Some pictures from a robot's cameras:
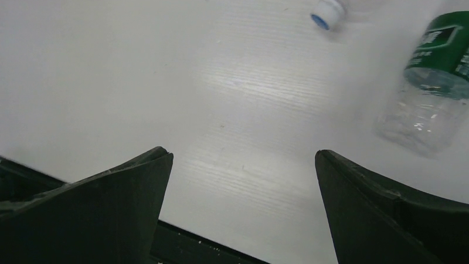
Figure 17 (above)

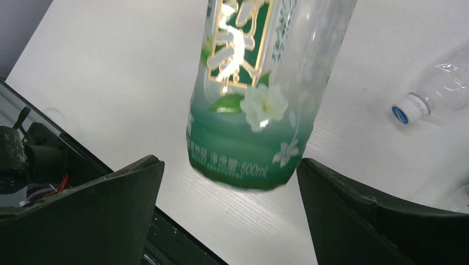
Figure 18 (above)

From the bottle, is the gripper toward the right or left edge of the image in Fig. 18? left
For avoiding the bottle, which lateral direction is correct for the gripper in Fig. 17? left
